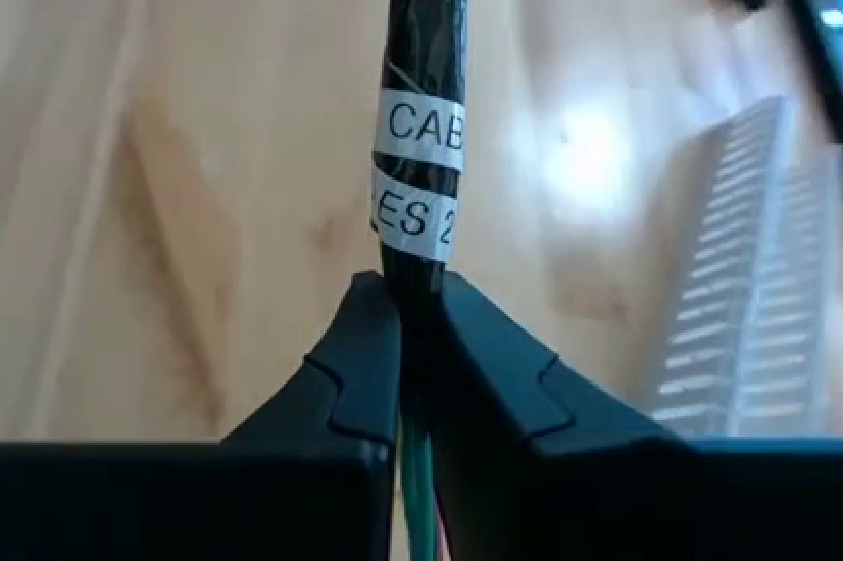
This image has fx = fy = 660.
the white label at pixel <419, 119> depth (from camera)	91 mm.
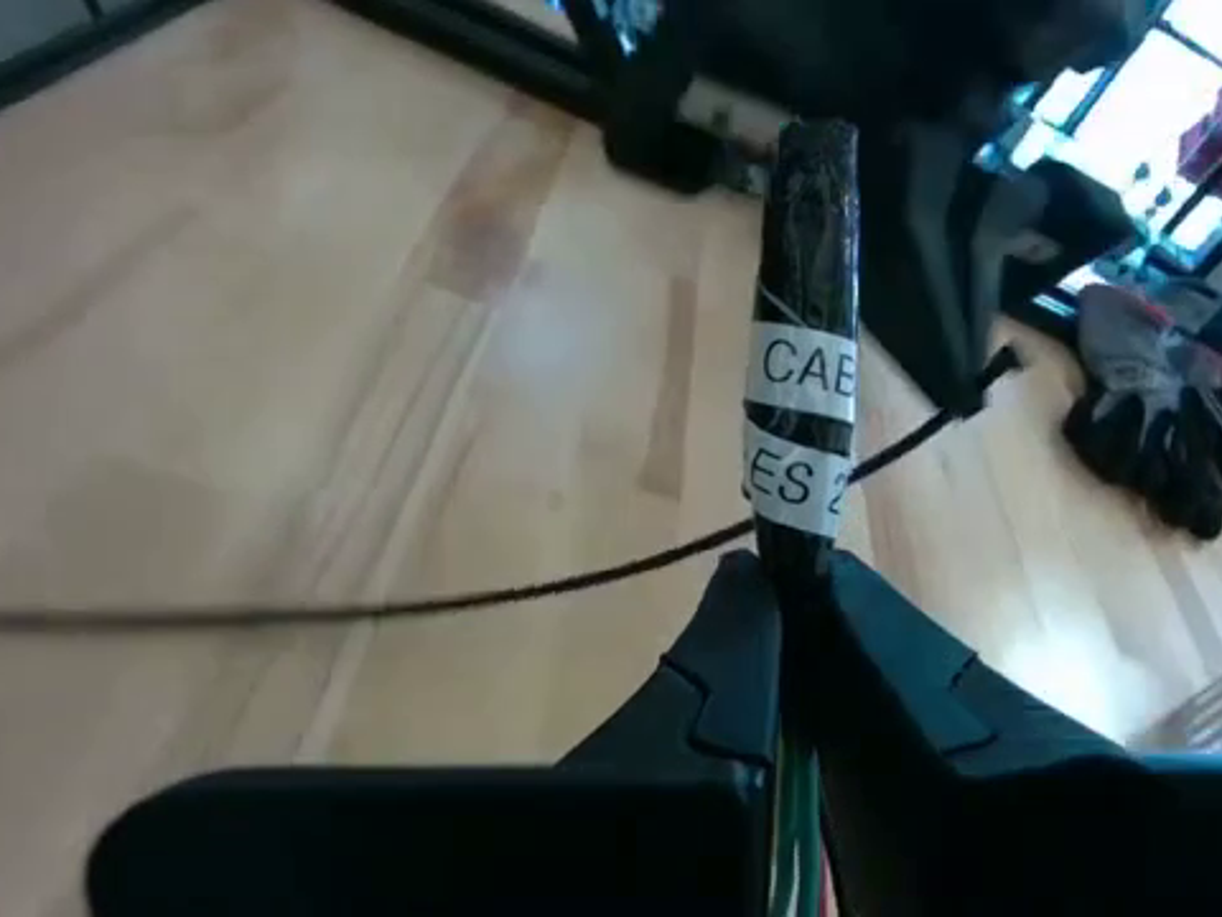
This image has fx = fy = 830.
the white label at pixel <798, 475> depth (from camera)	92 mm.
